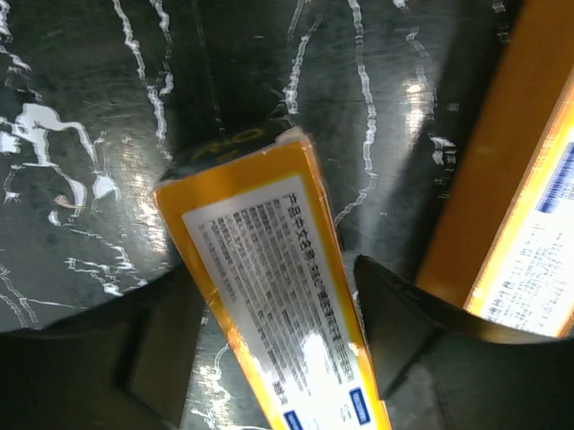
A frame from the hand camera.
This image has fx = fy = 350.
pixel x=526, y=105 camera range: 11.8 centimetres
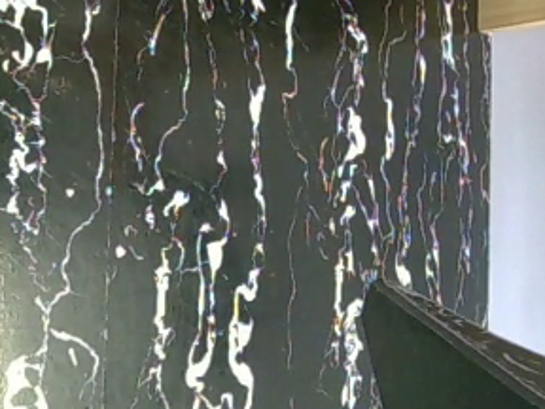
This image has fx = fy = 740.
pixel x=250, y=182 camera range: 50.9 centimetres
